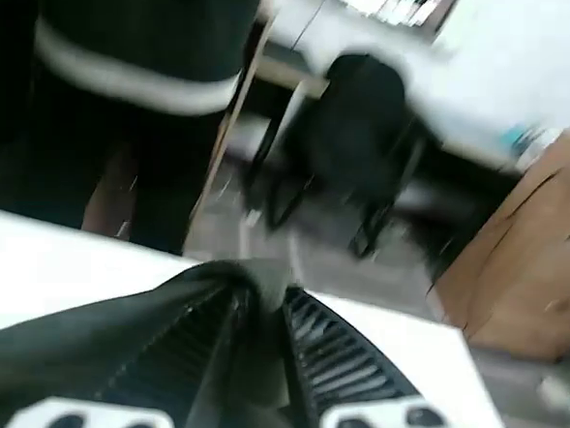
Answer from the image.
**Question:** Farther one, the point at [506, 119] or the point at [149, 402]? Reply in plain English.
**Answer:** Between the point at [506, 119] and the point at [149, 402], the object deeper in the scene is the point at [506, 119].

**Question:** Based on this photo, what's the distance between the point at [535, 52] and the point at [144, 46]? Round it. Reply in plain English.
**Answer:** The point at [535, 52] and the point at [144, 46] sit about 6ft from each other.

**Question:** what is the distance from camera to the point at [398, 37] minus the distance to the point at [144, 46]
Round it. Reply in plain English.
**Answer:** Measured from the camera, the point at [398, 37] sits behind the point at [144, 46] by 4ft.

